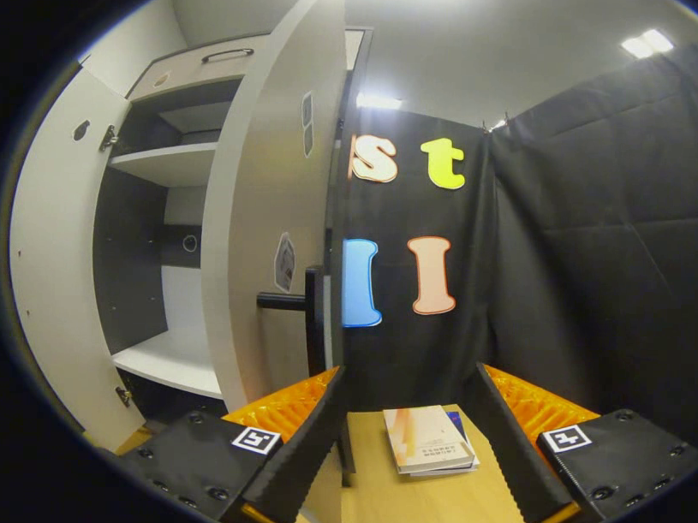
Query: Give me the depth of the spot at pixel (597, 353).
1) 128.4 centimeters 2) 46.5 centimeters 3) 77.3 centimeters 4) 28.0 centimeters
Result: 2
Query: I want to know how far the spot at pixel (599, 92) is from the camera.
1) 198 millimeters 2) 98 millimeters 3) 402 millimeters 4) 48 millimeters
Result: 3
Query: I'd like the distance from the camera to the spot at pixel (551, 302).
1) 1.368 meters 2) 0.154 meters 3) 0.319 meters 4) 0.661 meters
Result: 4
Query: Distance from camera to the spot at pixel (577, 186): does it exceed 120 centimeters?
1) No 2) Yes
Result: 1
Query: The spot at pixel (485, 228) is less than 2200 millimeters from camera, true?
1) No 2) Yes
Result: 2
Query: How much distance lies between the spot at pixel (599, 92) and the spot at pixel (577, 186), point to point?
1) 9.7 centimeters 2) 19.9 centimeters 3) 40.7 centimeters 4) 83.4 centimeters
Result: 3
